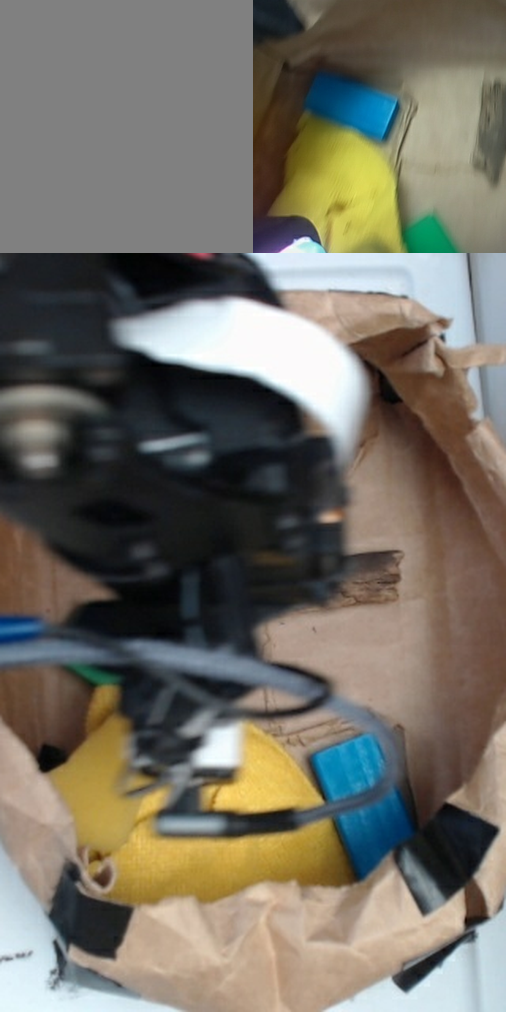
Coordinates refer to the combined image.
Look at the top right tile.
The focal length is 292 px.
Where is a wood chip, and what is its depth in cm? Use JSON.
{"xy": [496, 127], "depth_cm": 19.2}
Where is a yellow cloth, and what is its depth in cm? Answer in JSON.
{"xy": [337, 191], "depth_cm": 18.6}
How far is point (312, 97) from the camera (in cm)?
20.0
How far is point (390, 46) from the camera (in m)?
0.207
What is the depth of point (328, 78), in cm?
20.1
